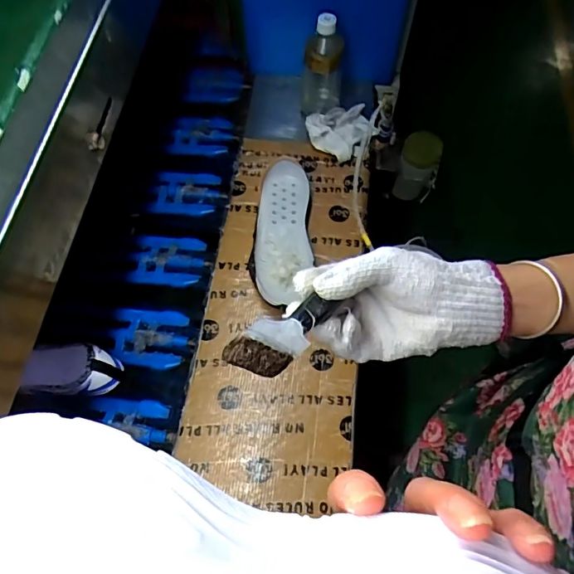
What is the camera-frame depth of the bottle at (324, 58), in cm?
73.9
